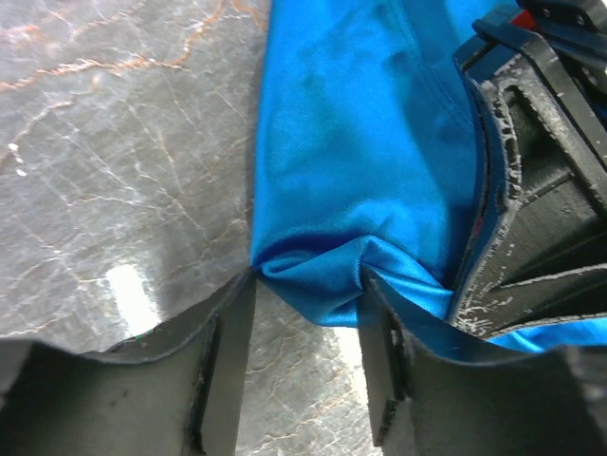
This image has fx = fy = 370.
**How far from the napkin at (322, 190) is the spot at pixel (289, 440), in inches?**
4.3 inches

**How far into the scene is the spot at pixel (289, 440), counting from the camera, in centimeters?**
15.9 centimeters

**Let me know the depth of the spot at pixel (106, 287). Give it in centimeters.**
14.1 centimeters

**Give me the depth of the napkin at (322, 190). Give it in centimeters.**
15.8 centimeters

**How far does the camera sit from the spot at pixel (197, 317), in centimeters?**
9.3 centimeters

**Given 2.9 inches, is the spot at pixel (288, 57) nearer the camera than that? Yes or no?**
no

